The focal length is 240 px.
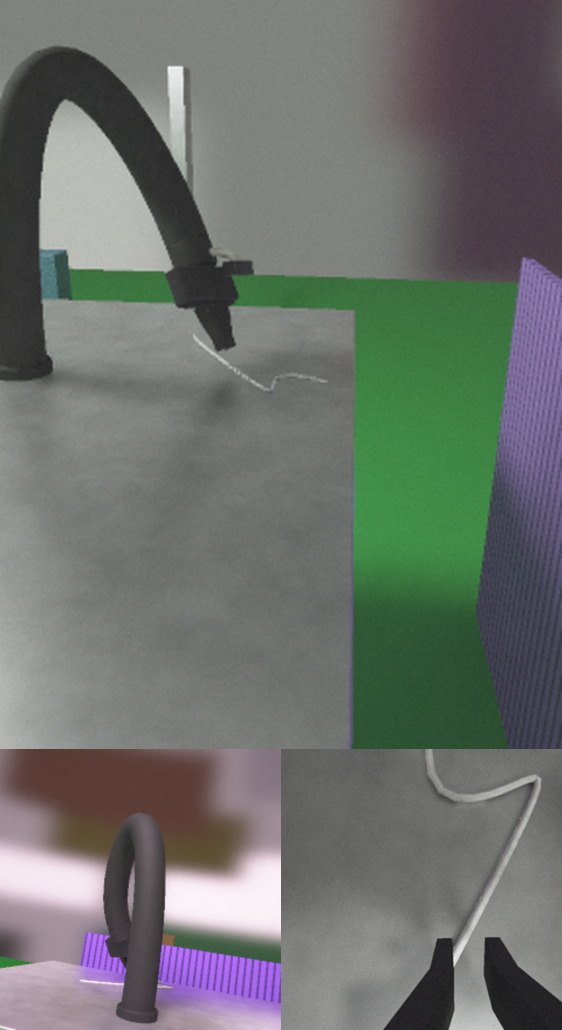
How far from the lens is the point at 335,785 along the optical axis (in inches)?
6.31

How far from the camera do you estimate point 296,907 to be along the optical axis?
14.1 centimetres

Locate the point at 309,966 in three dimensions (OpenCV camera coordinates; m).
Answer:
(-0.060, 0.042, 0.135)

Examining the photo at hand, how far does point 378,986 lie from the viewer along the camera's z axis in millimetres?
134

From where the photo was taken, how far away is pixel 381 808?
6.25 inches

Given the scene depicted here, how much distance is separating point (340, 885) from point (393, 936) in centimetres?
4.4

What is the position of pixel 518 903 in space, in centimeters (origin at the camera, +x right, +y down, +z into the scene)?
(6.5, 0.9, 15.0)

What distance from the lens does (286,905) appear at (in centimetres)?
14.1

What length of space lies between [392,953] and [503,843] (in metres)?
0.103

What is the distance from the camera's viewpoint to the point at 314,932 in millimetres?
139

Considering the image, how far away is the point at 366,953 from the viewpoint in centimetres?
13.8

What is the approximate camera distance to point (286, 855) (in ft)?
0.485

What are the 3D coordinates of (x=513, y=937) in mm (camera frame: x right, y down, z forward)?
(59, 31, 144)

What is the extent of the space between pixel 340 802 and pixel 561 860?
6.15 inches

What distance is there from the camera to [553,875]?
0.511ft
